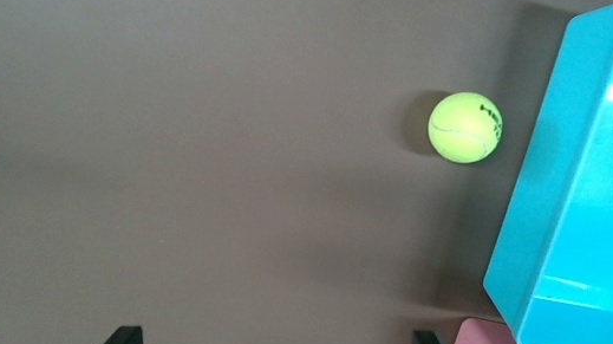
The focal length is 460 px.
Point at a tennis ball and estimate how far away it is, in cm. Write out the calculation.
Pixel: (467, 121)
Edges: (429, 127), (501, 127)
Size in pixels = 501 - 429 = 72 px
Actual size ~ 6.4 cm
Depth = focal length * actual size / size in pixels = 460 * 6.4 / 72 = 40.9 cm
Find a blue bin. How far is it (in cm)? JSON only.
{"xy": [585, 280], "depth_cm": 52.2}
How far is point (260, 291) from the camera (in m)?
0.50
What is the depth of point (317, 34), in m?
0.45
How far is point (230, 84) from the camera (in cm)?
45.1
